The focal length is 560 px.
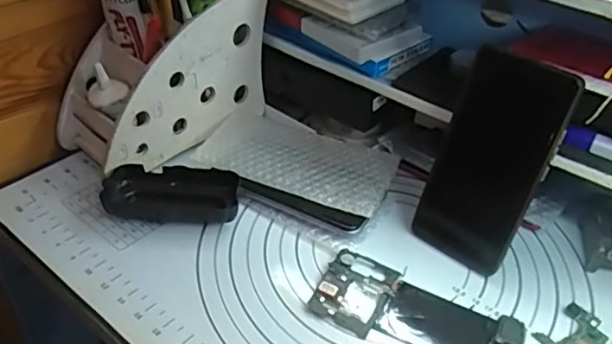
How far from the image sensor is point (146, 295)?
16.01 inches

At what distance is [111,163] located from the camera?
0.472 meters

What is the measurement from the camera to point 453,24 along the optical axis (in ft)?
1.743

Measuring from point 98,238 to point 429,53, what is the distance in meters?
0.335

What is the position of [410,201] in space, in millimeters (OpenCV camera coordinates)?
(93, 27, 504)

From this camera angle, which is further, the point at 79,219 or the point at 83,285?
the point at 79,219

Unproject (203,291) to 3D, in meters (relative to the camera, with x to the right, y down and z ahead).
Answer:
(-0.075, 0.088, 0.412)

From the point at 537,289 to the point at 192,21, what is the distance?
345 millimetres

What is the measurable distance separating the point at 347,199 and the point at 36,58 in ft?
0.931

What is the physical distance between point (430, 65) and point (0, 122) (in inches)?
14.54

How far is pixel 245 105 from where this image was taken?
560mm

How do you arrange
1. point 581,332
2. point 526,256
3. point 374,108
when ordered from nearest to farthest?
1. point 581,332
2. point 526,256
3. point 374,108

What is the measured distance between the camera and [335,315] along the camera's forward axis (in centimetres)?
39.9

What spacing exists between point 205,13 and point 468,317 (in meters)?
0.317

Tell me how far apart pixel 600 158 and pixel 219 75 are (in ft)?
1.060

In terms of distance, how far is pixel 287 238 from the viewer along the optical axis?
460 mm

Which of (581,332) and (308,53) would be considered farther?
(308,53)

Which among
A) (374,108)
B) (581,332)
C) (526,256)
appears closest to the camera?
(581,332)

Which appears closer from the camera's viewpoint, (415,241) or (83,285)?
(83,285)

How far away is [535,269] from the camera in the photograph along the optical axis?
17.29 inches

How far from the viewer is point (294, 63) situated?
0.543 meters

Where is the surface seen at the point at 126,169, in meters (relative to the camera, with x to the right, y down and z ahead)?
(-0.154, -0.002, 0.481)

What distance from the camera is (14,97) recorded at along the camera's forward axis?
0.467 metres
